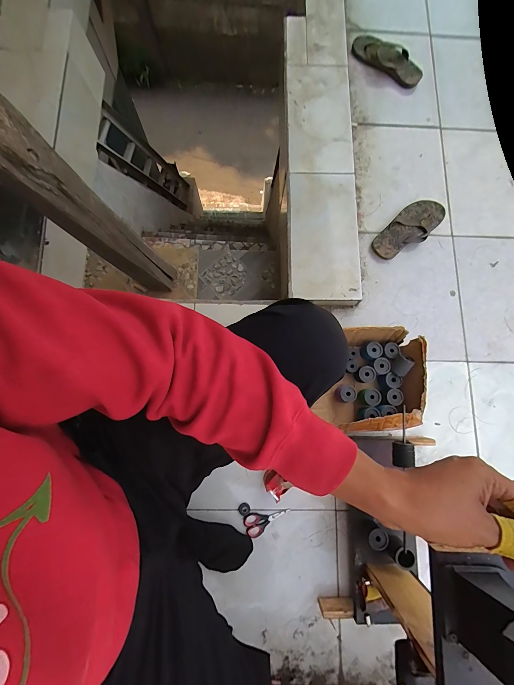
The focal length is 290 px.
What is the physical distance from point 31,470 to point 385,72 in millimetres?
1448

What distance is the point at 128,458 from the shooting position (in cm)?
38.7

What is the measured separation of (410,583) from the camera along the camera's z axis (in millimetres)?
594

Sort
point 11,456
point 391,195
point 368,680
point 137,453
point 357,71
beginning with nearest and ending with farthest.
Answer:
point 11,456 < point 137,453 < point 368,680 < point 391,195 < point 357,71

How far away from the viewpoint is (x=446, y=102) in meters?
0.989

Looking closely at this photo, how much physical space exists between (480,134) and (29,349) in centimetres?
143.1

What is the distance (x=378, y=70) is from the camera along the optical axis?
1003 mm

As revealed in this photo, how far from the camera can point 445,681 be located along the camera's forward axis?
366 mm

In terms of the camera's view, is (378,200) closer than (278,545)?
No

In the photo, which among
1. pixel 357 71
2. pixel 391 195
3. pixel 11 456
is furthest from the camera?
pixel 357 71

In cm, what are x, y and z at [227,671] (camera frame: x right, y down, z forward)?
(-4.6, 51.8, 45.0)

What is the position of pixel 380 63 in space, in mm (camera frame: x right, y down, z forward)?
(432, -976, 1002)

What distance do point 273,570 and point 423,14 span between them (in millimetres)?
2087

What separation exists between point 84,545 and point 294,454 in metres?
0.197

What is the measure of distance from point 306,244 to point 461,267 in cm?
49.9

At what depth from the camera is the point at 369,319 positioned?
2.755 ft

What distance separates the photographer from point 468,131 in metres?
0.995

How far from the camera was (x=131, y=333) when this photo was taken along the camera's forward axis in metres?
0.246

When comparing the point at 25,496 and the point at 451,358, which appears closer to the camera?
the point at 25,496

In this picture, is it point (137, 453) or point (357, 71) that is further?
point (357, 71)

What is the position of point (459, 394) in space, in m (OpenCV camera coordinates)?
(0.584, 0.151, 0.816)

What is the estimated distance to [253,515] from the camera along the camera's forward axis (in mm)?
745

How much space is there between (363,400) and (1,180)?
0.913 meters
